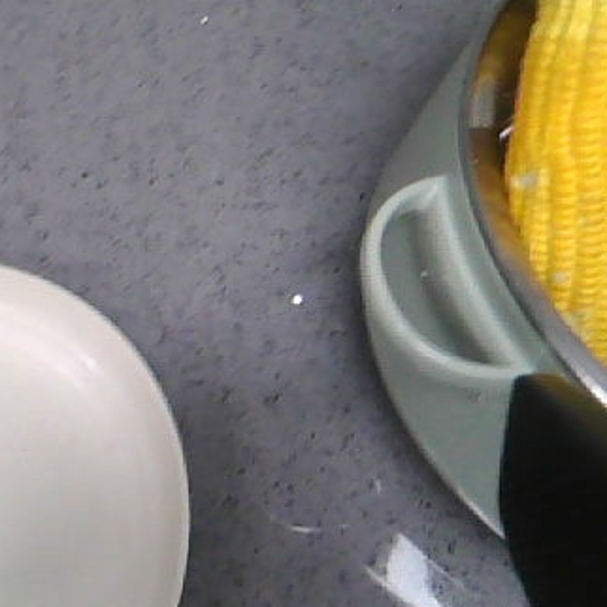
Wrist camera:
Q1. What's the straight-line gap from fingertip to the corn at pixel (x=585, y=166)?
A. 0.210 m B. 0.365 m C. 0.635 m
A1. A

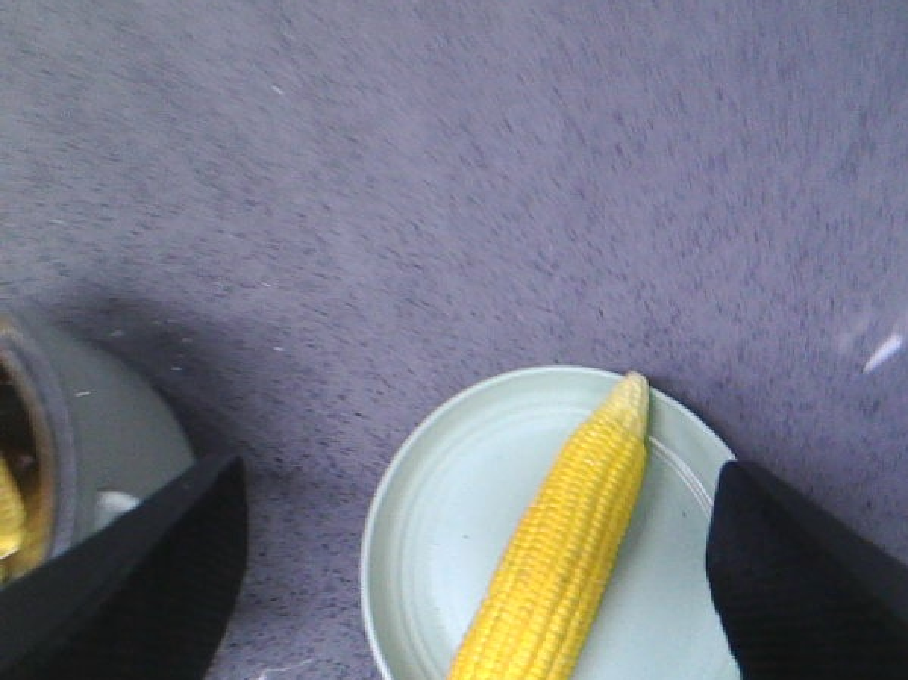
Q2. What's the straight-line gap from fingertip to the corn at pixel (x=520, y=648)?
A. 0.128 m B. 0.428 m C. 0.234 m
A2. C

